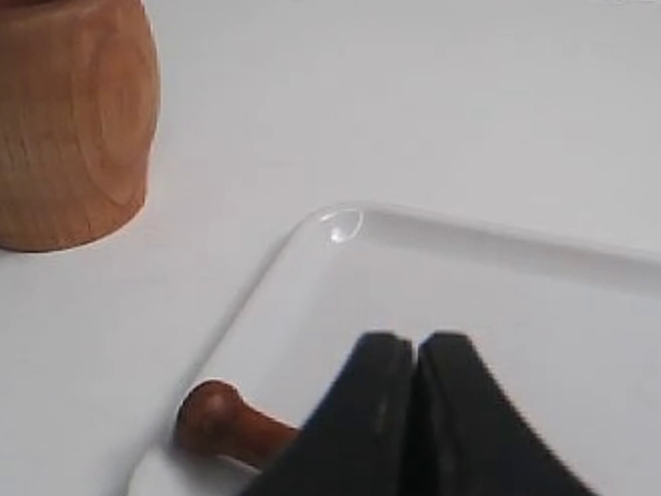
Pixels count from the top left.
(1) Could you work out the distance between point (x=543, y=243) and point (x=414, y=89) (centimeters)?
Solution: 17.3 centimeters
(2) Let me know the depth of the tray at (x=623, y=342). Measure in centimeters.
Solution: 39.5 centimeters
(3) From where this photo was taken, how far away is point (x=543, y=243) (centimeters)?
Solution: 43.7 centimeters
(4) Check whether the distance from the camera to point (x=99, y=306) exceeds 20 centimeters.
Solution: Yes
